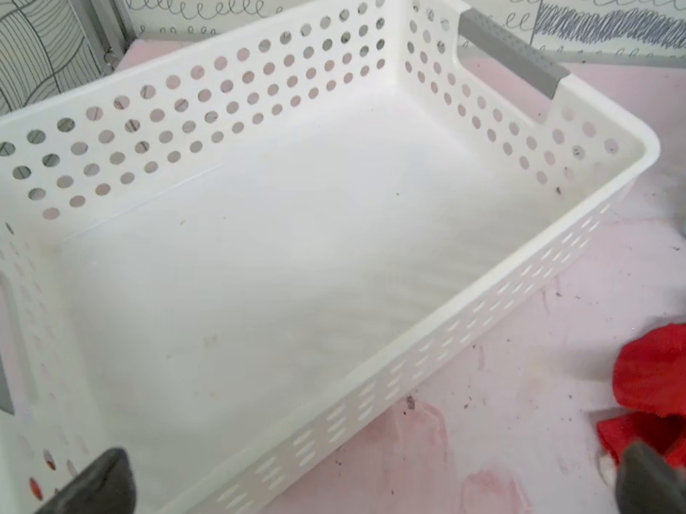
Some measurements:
Seen from the camera, the surface at (x=251, y=463) lies at a depth of 16 centimetres.
The surface at (x=180, y=430) sits 25 centimetres from the camera.
Between the surface at (x=281, y=121) and the surface at (x=305, y=449), the distance is 21 centimetres.
Between the surface at (x=521, y=324) and the surface at (x=358, y=83), the distance is 20 centimetres.
